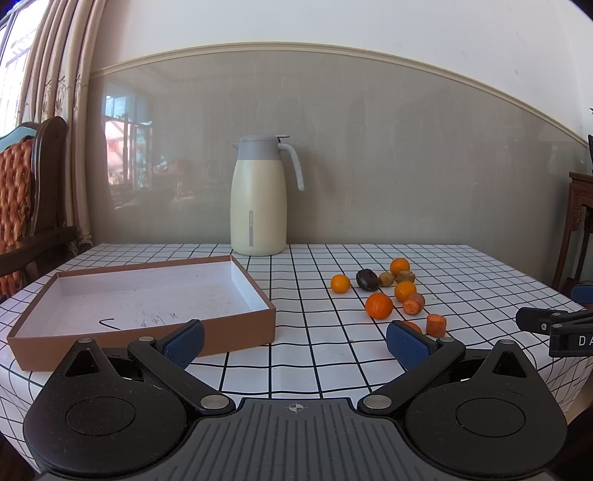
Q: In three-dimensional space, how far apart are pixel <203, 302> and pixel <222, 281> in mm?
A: About 84 mm
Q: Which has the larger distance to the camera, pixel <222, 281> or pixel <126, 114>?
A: Pixel <126, 114>
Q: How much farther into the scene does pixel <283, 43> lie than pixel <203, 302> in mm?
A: About 208 mm
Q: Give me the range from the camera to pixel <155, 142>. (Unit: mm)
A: About 661 mm
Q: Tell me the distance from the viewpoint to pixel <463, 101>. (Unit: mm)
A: About 677 mm
